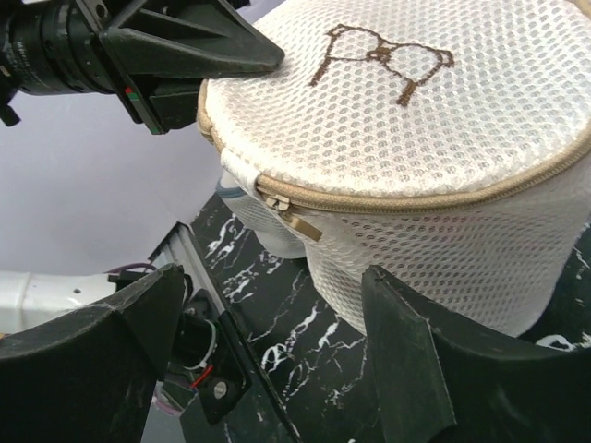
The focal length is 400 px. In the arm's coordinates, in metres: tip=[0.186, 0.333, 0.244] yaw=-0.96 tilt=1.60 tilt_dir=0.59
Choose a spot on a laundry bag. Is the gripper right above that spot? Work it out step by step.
Laundry bag: pixel (416, 137)
Where the gripper would land: (492, 412)
Offset right in the picture ≈ 0.065 m (as if seen from straight overhead; perspective puts the point's pixel left of the landing spot)
Offset up in the picture ≈ 0.027 m
Picture right, in the arm's axes = (cos(yaw), sin(yaw)) = (cos(-0.96), sin(-0.96)) = (0.574, -0.819)
Picture up, in the arm's axes = (-sin(yaw), cos(yaw)) = (0.819, 0.574)
Move = offset right × picture right + offset up × picture up = 0.065 × (0.574, -0.819) + 0.027 × (0.819, 0.574) = (0.059, -0.038) m
Goal = tip + move = (0.186, 0.333) + (0.059, -0.038) = (0.245, 0.295) m
Length of the move = √(0.059² + (-0.038)²) = 0.070 m
Lined up (within 0.02 m)? 0.070 ≥ 0.02, so no
